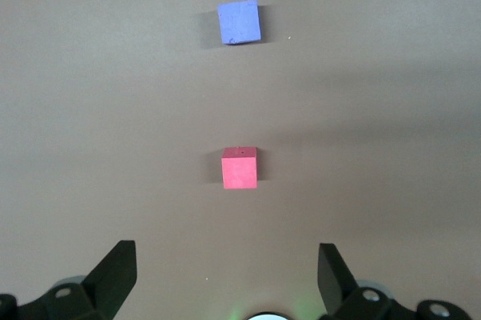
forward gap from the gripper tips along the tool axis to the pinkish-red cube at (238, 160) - 380mm
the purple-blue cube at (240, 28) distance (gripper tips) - 395mm
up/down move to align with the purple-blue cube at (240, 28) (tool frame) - up by 213mm
